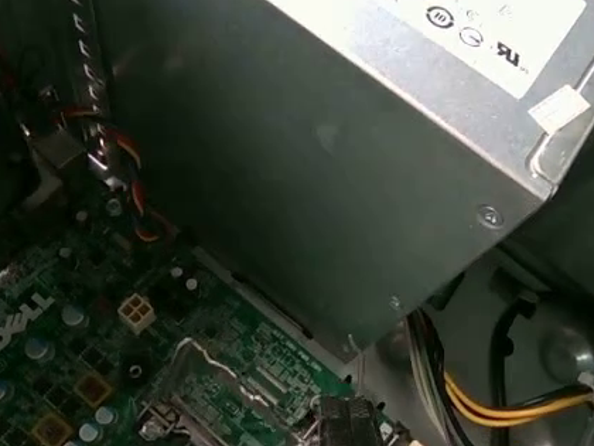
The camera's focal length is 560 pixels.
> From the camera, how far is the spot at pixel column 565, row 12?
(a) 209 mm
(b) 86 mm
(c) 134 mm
(c) 134 mm
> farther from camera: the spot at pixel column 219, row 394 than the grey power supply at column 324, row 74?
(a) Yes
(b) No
(a) Yes
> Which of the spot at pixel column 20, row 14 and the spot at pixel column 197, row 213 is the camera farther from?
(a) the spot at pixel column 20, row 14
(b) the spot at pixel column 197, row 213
(b) the spot at pixel column 197, row 213
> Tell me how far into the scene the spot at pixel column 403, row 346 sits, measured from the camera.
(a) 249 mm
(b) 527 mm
(a) 249 mm
